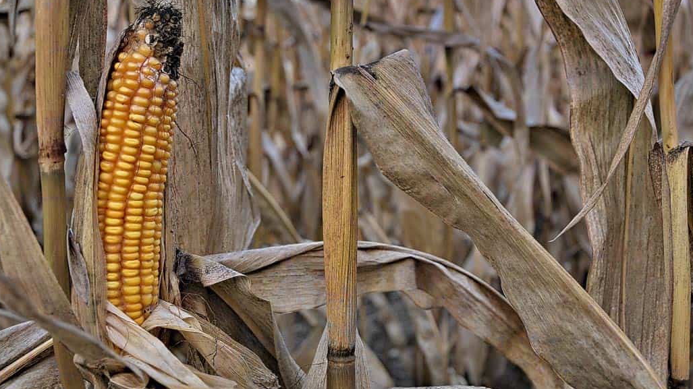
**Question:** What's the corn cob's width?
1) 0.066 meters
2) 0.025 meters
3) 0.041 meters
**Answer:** 3

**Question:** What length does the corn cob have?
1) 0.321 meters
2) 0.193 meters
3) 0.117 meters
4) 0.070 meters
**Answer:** 2

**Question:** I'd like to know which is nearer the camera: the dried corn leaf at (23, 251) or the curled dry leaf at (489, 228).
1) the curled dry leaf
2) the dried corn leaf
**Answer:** 2

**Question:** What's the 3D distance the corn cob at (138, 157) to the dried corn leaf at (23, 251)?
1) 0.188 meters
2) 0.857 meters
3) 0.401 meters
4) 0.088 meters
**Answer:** 4

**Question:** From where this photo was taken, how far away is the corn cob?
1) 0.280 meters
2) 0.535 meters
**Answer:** 2

